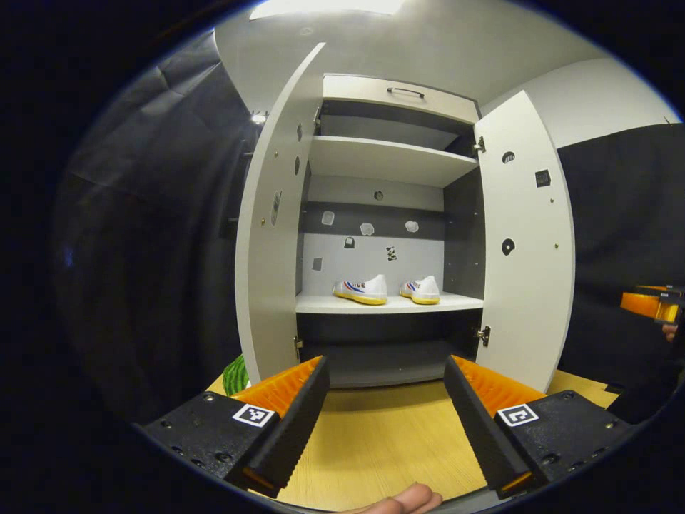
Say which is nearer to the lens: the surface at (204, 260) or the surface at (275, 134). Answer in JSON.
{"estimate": "surface at (275, 134)"}

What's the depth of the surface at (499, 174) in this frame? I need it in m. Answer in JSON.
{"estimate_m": 0.413}

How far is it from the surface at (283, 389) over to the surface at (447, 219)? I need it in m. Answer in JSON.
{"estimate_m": 0.758}

